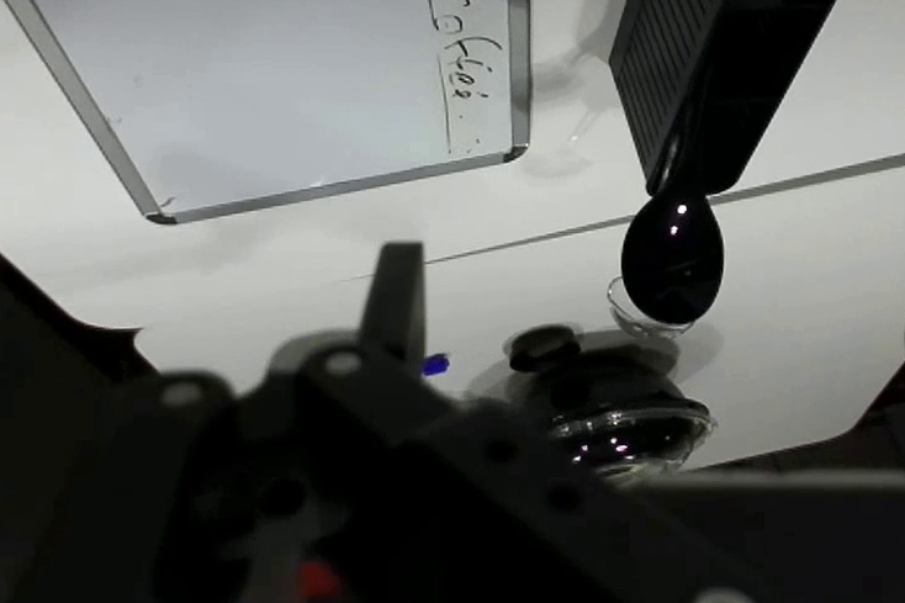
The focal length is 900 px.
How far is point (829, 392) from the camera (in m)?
1.31
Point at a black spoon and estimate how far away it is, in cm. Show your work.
Position in the image: (672, 258)
Edges: (672, 183), (672, 324)
Apparent size = 324 − 183 = 141 px
Real size ≈ 7.5 cm
Depth = focal length × real size ÷ apparent size = 900 × 7.5 ÷ 141 = 47.9 cm
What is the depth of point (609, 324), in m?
0.96
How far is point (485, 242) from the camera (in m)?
0.77
